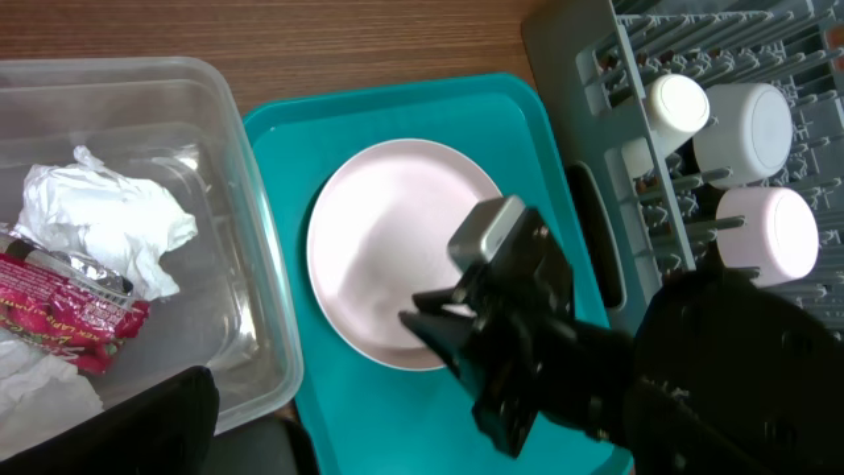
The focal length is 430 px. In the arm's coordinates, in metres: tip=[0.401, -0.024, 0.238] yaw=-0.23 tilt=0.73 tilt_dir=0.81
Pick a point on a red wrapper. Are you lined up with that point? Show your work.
Red wrapper: at (60, 310)
Where the gripper would land if lowered vertically: (308, 342)
Offset right in the image ≈ -0.123 m
Offset up in the image ≈ 0.014 m
Image right, in the arm's axes = (cos(yaw), sin(yaw)) = (cos(-0.23), sin(-0.23)) = (0.974, -0.228)
Image up, in the arm's axes = (-sin(yaw), cos(yaw)) = (0.228, 0.974)
Move = offset right × image right + offset up × image up = -0.123 × (0.974, -0.228) + 0.014 × (0.228, 0.974) = (-0.117, 0.042) m
Target = tip + move = (0.401, -0.024) + (-0.117, 0.042) = (0.284, 0.018) m
Length of the move = √((-0.117)² + 0.042²) = 0.124 m
Lined up (within 0.02 m)? 0.124 ≥ 0.02, so no
